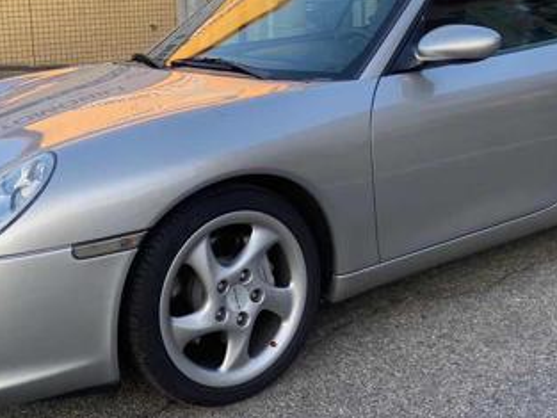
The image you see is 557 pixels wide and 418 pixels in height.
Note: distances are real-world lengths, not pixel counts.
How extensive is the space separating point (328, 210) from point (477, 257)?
1387mm

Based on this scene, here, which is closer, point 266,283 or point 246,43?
point 266,283

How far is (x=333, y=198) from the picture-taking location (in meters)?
3.00

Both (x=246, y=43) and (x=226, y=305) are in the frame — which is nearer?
(x=226, y=305)

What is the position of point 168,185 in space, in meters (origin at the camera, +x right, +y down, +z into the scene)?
(-0.31, -0.07, 2.60)

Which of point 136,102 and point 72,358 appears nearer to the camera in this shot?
point 72,358

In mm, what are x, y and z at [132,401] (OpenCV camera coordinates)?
(-468, 612, 2961)

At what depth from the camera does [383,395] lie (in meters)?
2.98

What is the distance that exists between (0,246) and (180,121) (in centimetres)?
67

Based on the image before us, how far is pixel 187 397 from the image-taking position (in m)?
2.80

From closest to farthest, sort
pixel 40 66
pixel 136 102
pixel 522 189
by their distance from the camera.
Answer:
pixel 136 102, pixel 522 189, pixel 40 66

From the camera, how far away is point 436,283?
387 cm

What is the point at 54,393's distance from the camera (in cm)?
257

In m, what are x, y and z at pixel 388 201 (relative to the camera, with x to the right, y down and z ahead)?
(0.38, -0.03, 3.15)

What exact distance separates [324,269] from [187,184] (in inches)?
27.7

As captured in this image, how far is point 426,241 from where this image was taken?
10.9 ft

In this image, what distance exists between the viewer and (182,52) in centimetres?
380

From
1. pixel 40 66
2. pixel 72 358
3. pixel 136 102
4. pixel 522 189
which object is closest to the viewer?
pixel 72 358

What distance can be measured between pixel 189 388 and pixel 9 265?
0.70 m

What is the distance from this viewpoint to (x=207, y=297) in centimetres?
278

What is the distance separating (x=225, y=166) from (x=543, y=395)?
4.06 ft

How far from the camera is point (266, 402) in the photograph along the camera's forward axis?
9.64 feet

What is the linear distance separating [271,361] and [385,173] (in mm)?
736
